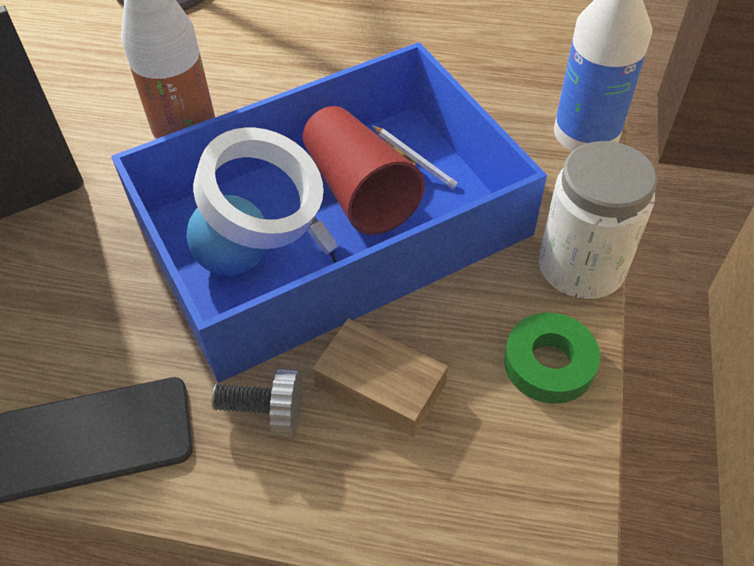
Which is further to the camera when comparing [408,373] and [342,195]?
[342,195]

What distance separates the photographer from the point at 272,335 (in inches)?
23.81

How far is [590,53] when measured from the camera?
672 millimetres

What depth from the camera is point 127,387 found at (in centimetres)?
60.6

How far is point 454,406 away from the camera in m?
0.599

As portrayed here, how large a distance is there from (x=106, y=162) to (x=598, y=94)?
46.3 centimetres

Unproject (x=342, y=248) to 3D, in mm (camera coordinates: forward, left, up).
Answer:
(689, 30, 30)

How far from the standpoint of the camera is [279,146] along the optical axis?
0.650 meters

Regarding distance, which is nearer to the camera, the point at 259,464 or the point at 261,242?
the point at 259,464

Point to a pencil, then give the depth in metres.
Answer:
(416,157), 0.720 metres

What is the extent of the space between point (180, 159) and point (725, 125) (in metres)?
1.350

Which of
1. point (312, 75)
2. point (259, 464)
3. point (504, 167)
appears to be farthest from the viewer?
point (312, 75)

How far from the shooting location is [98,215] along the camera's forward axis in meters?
0.721

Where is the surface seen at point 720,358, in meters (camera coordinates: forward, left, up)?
(1.432, -0.622, -0.137)

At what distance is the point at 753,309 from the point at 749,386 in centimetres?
12.9

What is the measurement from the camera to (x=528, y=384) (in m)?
0.591

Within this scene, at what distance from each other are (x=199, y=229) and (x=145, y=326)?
9.4 centimetres

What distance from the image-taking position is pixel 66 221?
2.356 feet
